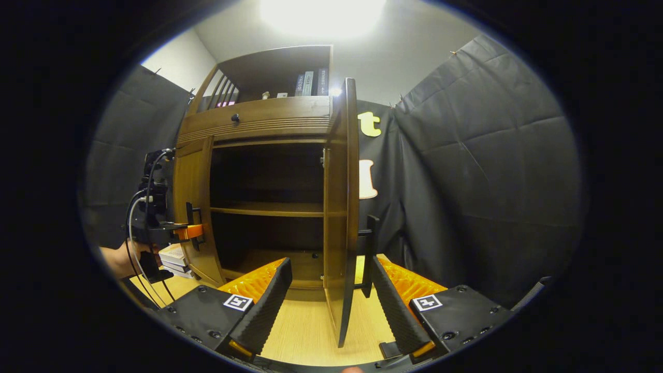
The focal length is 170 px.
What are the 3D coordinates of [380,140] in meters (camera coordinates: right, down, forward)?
(0.410, -0.486, 1.317)

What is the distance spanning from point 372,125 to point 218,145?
1250 millimetres

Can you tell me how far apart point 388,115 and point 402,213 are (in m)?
1.03

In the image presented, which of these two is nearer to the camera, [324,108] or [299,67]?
[324,108]

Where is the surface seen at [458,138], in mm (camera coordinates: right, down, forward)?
(638, -302, 627)

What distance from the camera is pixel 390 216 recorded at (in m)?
1.25

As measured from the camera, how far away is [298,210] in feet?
1.52

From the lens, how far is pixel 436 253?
75.9cm

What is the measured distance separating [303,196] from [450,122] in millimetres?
904

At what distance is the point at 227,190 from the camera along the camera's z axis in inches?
27.57

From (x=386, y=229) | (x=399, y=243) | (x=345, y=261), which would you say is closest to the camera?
(x=345, y=261)

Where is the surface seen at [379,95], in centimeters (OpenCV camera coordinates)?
(48.7, -111.6, 140.8)

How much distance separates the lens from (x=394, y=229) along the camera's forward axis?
46.78 inches

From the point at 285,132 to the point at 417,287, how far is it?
45.9cm

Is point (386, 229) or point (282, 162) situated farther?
point (386, 229)

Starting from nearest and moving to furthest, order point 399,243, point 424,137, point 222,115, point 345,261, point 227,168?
1. point 345,261
2. point 222,115
3. point 227,168
4. point 424,137
5. point 399,243

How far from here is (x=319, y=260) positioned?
68.7 centimetres

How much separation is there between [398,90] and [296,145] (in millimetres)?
1602

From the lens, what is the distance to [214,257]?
26.6 cm

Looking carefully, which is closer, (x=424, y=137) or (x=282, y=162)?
(x=282, y=162)

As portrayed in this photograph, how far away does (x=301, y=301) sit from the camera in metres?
0.47

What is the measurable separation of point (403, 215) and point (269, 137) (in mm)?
1035

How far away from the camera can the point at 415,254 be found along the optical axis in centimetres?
91.4
